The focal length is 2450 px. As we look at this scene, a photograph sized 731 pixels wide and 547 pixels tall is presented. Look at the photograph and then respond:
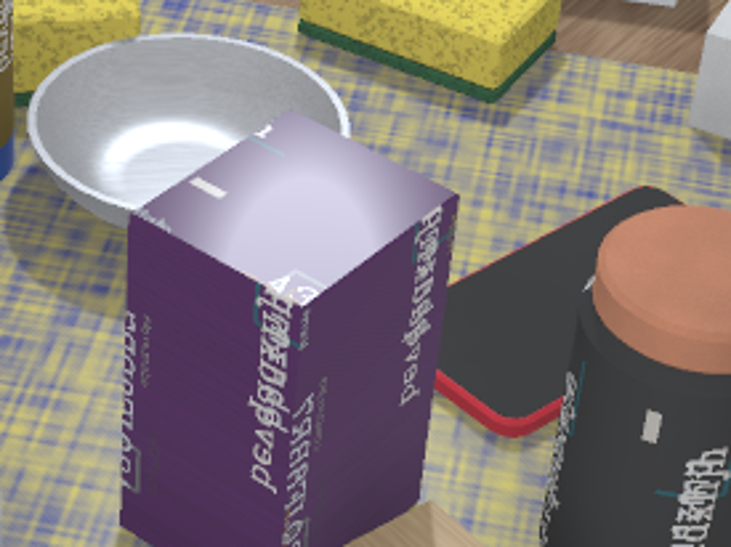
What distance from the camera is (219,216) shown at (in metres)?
0.689

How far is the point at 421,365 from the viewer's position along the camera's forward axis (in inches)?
29.05

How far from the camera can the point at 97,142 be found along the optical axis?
0.912 metres

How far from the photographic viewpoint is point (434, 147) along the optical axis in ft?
3.083

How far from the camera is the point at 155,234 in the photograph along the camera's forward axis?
0.684 m

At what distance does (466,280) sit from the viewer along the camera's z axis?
0.863 meters

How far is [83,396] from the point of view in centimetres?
80.9
